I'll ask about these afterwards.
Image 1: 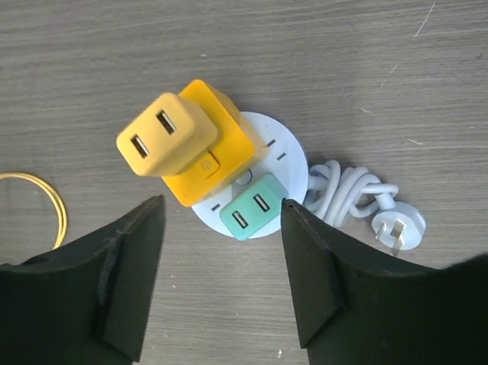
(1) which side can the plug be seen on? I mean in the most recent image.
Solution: right
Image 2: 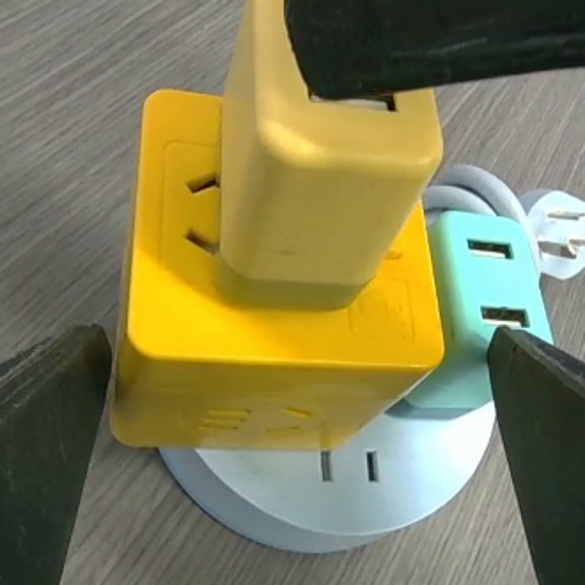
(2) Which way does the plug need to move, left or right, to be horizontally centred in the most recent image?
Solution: left
